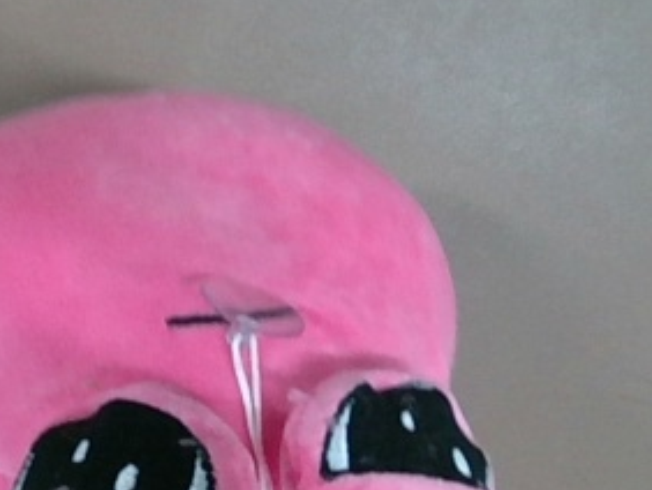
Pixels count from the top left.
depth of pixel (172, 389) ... 29.1 centimetres.
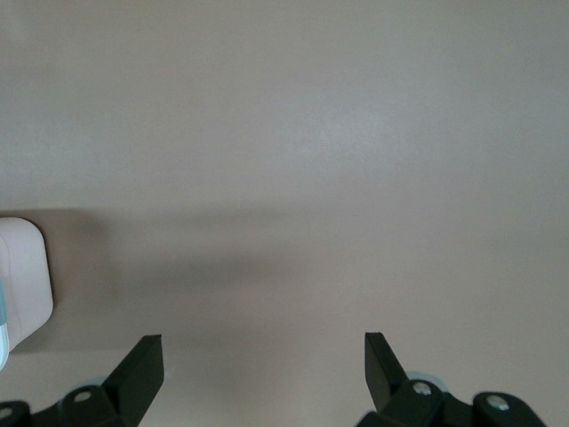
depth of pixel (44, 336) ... 61.0 centimetres.
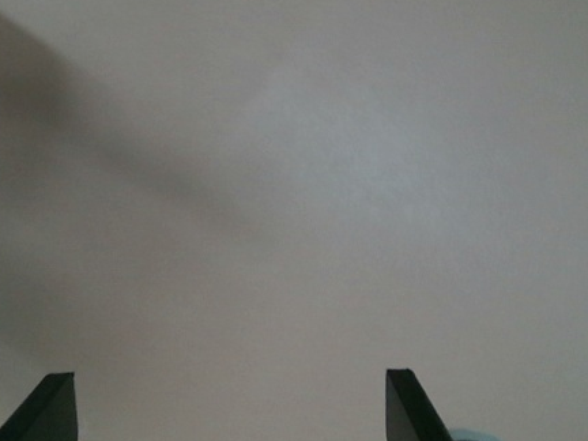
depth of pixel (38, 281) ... 54.7 centimetres.
